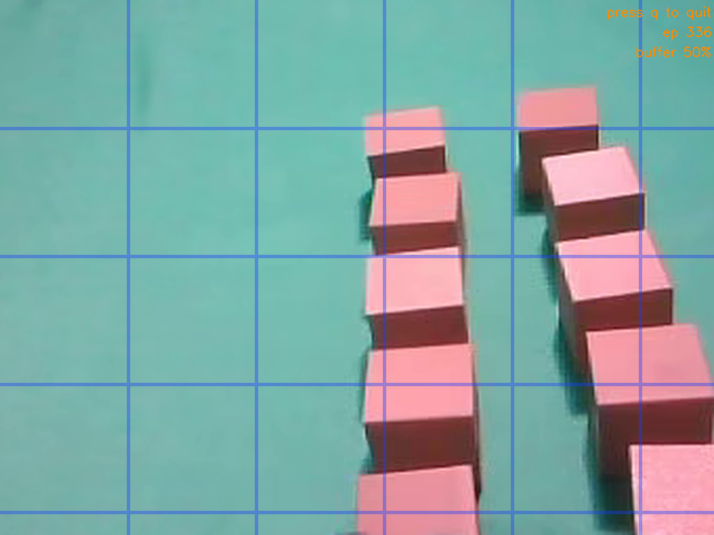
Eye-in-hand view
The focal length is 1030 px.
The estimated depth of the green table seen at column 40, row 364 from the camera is 35.0 centimeters.
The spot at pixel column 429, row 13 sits 52.5 centimeters from the camera.
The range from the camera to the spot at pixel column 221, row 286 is 36.8 centimeters.
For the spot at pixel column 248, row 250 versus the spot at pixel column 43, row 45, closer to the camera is the spot at pixel column 248, row 250.
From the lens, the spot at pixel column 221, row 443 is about 30.5 centimeters away.
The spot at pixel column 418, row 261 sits 32.4 centimeters from the camera.
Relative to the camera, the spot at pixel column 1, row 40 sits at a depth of 59.3 centimeters.
